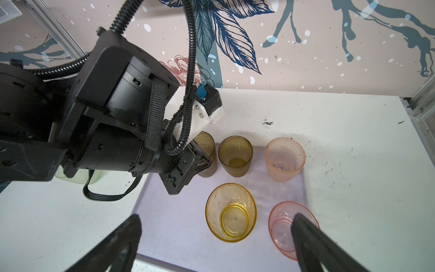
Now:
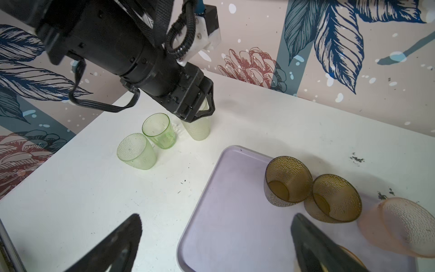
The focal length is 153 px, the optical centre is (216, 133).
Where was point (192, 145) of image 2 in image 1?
hidden
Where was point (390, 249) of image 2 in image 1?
[281, 178]
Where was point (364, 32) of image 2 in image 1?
[243, 26]
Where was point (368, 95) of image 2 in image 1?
[269, 73]
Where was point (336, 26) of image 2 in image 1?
[224, 25]
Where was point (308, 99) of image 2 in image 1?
[232, 88]
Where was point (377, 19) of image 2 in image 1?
[246, 15]
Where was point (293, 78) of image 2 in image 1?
[215, 73]
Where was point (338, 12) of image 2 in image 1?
[220, 15]
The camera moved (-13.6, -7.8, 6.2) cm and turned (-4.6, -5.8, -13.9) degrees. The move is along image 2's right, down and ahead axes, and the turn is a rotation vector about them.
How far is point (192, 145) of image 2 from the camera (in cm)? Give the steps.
Match in image 1: hidden, so can't triangulate
Depth by eye ≈ 44.2 cm
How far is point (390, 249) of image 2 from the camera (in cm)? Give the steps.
Match in image 1: (281, 178)
Lens distortion: small, but non-square pixels can throw off triangulation
Depth by eye ≈ 24.2 cm
